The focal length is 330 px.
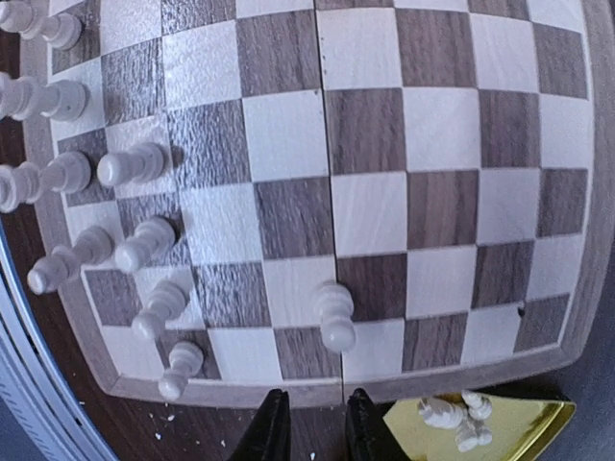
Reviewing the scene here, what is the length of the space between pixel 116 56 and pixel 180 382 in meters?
0.135

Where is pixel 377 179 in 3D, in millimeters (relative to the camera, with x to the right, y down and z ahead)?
(23, -18, 115)

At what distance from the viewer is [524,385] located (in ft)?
0.589

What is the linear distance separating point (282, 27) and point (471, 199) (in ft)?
0.309

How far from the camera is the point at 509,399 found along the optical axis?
0.544 feet

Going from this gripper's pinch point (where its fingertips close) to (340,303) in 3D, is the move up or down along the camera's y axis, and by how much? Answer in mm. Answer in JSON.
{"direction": "up", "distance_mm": 26}

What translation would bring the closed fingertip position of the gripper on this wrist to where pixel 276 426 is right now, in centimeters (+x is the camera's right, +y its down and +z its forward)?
(-1.1, -0.5, -2.2)

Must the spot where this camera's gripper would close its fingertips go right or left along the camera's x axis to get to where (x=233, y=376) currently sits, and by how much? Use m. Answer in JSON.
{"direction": "left", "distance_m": 0.039}

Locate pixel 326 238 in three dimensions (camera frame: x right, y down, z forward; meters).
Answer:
(0.005, 0.004, 0.121)

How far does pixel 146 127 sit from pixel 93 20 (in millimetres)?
58

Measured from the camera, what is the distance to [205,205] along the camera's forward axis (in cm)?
11.8

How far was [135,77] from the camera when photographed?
0.343ft

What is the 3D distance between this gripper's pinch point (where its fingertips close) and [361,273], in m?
0.052

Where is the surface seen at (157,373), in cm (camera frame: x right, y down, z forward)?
(-7.9, 7.4, 14.3)

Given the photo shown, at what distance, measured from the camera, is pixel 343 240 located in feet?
0.398

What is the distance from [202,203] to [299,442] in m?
0.174

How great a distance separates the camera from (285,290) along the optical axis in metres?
0.128

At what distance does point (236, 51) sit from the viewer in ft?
0.336

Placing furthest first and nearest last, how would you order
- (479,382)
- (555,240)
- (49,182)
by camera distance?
(479,382), (555,240), (49,182)

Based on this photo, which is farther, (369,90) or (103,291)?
(103,291)

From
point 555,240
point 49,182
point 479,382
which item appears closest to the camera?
point 49,182

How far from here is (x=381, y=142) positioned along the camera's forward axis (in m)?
0.111

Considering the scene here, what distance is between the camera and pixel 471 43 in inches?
3.88

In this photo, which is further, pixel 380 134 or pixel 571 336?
pixel 571 336

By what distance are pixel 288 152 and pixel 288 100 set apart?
1.8cm

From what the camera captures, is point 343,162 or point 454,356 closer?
point 343,162

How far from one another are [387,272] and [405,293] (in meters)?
0.013
